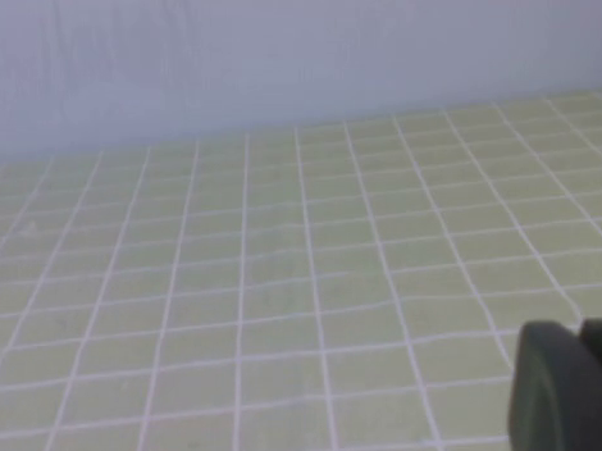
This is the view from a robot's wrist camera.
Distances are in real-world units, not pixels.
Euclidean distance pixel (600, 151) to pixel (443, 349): 323 millimetres
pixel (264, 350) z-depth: 469 millimetres
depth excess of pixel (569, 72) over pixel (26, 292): 246 millimetres
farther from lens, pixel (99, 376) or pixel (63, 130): Pixel (63, 130)
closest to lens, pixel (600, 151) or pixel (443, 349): Pixel (443, 349)
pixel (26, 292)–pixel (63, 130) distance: 280 millimetres
